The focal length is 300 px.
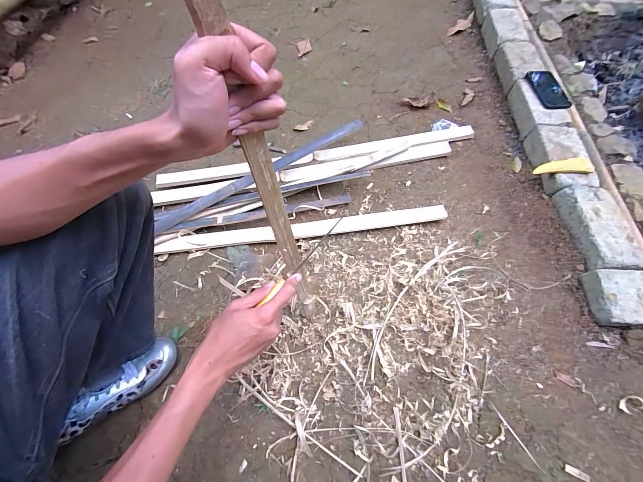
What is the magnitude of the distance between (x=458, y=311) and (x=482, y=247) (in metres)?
0.194

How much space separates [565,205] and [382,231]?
430 mm

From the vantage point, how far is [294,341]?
59.2 cm

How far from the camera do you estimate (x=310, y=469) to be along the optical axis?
0.492 metres

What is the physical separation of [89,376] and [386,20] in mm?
1489

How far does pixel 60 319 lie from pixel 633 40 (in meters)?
1.947

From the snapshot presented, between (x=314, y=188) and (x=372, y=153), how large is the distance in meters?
0.199

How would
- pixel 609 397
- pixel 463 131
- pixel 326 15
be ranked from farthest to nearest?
pixel 326 15, pixel 463 131, pixel 609 397

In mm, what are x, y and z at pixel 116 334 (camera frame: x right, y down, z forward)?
(-324, 148, 470)

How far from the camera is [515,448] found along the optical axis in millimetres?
505

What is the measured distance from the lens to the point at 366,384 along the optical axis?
1.760 feet

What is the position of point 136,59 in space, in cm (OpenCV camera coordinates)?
(-69.6, -68.4, 112.2)

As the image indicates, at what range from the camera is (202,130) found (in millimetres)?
214

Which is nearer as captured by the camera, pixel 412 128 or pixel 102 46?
pixel 412 128

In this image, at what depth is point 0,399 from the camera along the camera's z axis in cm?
30.6

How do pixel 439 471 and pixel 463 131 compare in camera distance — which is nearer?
pixel 439 471

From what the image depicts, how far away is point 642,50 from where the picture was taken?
1.180 m

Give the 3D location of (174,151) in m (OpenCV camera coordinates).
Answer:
(-0.116, -0.071, 0.236)

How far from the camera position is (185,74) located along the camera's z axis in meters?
0.192

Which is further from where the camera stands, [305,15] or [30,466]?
[305,15]

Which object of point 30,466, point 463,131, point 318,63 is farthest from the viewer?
point 318,63

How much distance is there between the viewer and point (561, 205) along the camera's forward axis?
0.713m

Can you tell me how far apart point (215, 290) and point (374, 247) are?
1.225 ft
